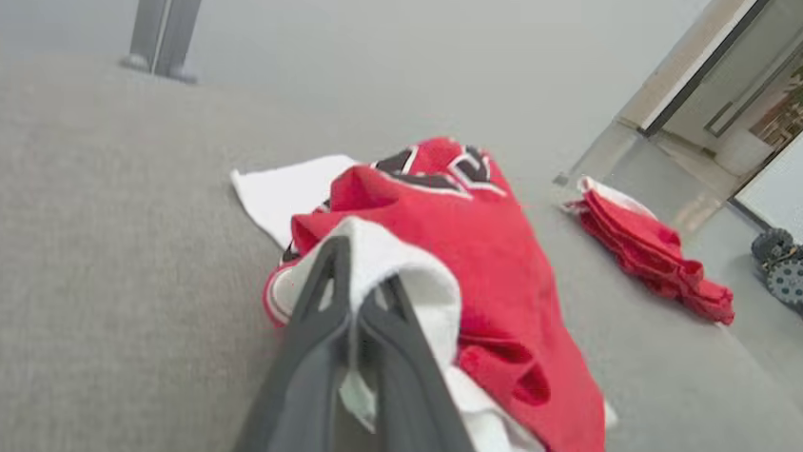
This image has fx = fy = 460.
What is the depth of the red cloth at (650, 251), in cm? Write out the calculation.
Physical span: about 17.6 cm
Edges: (585, 207), (732, 307)
Span in pixels = sqrt((732 - 585)^2 + (307 - 207)^2) = 178 px
Distance = focal length * physical span / span in pixels = 460 * 17.6 / 178 = 45.5 cm
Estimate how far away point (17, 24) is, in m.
0.582
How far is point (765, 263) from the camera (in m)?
2.264
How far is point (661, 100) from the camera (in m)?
3.937
